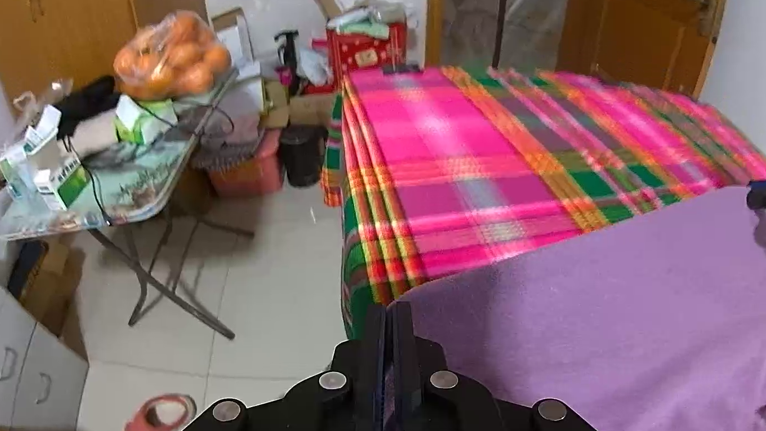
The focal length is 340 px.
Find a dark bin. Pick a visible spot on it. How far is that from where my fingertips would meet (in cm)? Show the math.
Where the fingertips would meet: pixel (391, 313), depth ≈ 13.1 cm
Dark bin: pixel (304, 154), depth ≈ 123.8 cm
Ahead = object depth - fingertip depth = 123.8 - 13.1 = 110.7 cm
Right of the fingertips ≈ -32.9 cm
Down from the fingertips ≈ -29.5 cm
Distance = sqrt(ahead^2 + right^2 + down^2) = sqrt(110.7^2 + (-32.9)^2 + (-29.5)^2) = 119.2 cm
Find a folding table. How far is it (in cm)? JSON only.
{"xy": [135, 186], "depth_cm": 45.3}
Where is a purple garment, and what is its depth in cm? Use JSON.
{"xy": [645, 320], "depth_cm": 15.3}
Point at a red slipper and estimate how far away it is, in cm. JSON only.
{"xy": [158, 416], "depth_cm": 65.1}
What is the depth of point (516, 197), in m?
0.233
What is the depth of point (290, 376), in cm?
80.5
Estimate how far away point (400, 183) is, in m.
0.241
